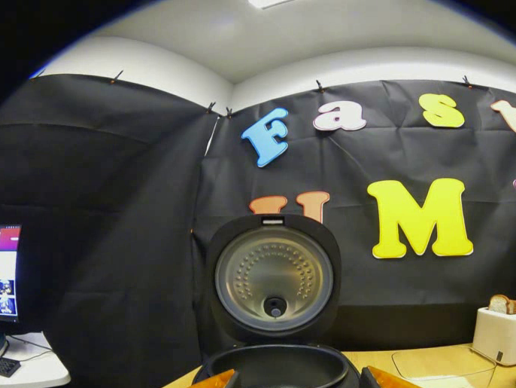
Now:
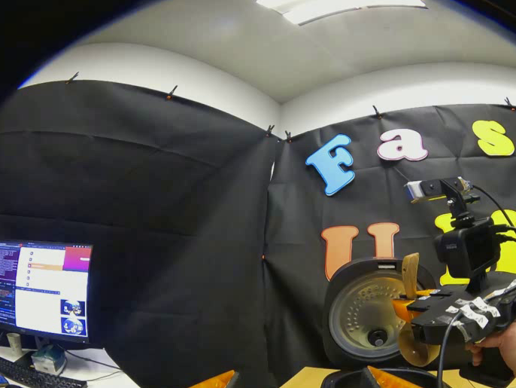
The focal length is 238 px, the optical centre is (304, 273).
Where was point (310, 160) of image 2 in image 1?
[245, 134]
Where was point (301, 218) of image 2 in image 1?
[231, 191]
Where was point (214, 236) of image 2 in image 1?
[142, 212]
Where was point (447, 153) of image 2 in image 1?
[388, 123]
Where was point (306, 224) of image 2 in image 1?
[236, 197]
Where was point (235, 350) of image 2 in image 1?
[163, 328]
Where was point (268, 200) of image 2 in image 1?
[201, 174]
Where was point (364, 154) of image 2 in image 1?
[300, 125]
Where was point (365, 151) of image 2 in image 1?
[302, 122]
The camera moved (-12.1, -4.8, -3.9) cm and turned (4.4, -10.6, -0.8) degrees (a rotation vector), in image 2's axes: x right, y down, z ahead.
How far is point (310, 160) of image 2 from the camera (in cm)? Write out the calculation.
In image 1: (245, 134)
Lens distortion: too large to triangulate
Depth by eye ≈ 109.6 cm
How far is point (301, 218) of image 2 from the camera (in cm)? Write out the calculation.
In image 1: (231, 191)
Lens distortion: too large to triangulate
Depth by eye ≈ 103.1 cm
